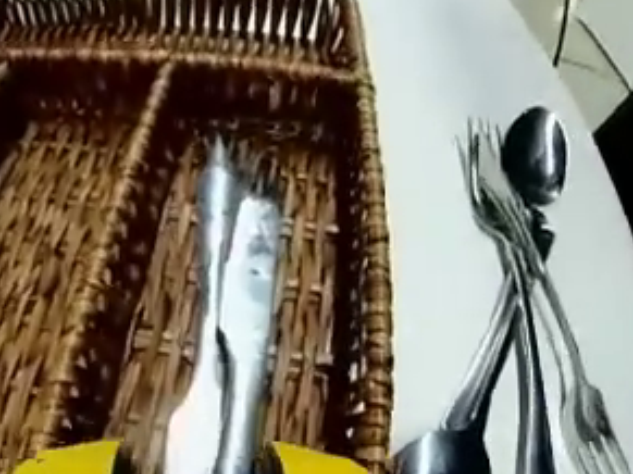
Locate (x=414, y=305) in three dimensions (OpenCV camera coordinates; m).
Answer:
(0.042, 0.028, 0.190)

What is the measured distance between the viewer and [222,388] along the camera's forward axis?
0.147 metres

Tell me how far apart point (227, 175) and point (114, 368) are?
3.78 inches

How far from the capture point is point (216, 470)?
0.129 meters

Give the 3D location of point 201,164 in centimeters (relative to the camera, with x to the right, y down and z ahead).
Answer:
(-5.2, -3.3, 20.2)

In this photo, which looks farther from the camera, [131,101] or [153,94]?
[131,101]

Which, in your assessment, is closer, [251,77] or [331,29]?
[251,77]

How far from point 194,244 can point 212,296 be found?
0.027m

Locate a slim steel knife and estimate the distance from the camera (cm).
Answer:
(231, 312), 15.9 cm

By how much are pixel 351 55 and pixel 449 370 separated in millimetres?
144

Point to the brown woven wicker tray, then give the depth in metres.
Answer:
[25,290], 0.154 metres

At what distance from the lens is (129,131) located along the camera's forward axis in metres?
0.204

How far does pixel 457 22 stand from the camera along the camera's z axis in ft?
1.120

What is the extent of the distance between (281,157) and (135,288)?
0.092 m

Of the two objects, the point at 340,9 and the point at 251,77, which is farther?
the point at 340,9

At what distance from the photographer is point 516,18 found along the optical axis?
0.376m

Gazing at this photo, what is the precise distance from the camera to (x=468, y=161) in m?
0.245

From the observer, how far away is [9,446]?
0.121m

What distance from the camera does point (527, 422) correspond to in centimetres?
16.8
